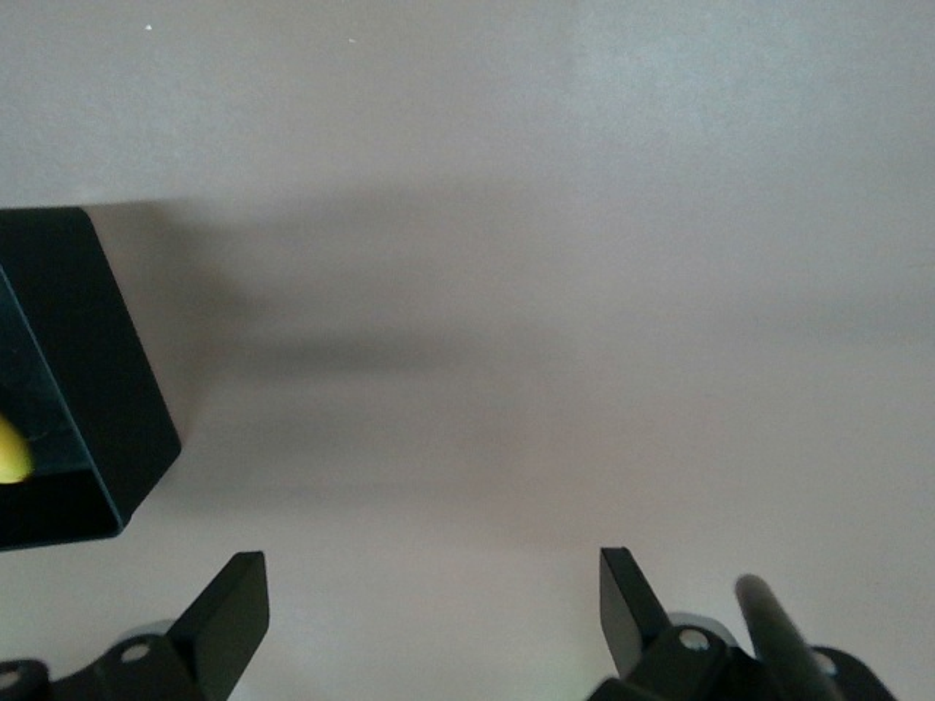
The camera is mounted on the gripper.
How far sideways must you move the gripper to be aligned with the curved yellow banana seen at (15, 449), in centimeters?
34.8 centimeters to the left, more or less.
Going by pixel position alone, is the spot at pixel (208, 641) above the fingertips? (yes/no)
No.
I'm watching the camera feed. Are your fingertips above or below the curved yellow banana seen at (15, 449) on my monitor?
In the image, the fingertips are below the curved yellow banana seen at (15, 449).
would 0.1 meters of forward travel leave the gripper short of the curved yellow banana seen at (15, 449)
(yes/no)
Yes
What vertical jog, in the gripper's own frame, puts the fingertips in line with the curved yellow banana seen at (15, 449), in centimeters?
Go 4.9 centimeters down.
